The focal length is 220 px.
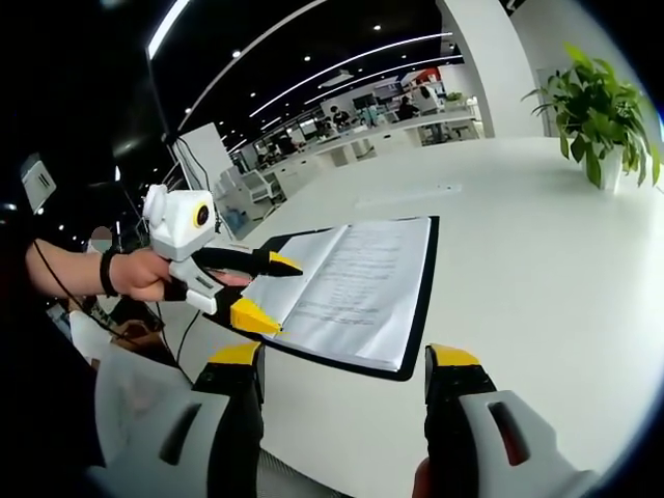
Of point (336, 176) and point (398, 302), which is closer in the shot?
point (398, 302)

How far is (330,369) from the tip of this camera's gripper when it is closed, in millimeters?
128

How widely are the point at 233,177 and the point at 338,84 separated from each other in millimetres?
3891

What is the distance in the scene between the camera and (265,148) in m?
4.766

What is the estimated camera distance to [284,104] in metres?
4.623

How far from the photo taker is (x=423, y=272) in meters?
0.296

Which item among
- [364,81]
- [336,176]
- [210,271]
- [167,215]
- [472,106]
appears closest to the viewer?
[167,215]

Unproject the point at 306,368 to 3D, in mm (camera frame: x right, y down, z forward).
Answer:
(-42, 141, 241)

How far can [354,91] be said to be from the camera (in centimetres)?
456.1

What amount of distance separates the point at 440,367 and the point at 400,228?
349mm

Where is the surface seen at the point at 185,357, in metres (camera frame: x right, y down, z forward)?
(-0.322, 0.215, 0.333)

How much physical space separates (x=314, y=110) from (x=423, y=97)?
2.885 metres

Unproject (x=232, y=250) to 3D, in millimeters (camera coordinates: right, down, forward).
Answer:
(-133, -4, 249)

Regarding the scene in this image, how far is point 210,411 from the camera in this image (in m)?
0.046

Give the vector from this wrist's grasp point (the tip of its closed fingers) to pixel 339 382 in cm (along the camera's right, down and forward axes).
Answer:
(-0.5, 7.9, 8.6)

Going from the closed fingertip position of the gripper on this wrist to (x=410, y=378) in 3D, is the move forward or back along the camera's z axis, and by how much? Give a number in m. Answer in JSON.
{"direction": "forward", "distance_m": 0.061}

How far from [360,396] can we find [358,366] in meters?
0.037

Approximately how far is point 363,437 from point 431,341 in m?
0.123

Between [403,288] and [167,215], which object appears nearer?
[167,215]

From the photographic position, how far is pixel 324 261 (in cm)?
40.4

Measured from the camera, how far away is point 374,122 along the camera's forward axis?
15.536 ft

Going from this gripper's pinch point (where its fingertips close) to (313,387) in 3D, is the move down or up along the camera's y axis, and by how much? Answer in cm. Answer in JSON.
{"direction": "down", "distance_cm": 9.1}

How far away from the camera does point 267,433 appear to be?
0.176m

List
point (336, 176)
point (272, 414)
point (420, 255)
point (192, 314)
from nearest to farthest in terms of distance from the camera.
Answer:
1. point (272, 414)
2. point (420, 255)
3. point (192, 314)
4. point (336, 176)

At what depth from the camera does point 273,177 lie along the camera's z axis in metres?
3.228

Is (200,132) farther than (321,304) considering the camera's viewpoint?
Yes

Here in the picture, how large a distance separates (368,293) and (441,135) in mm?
4515
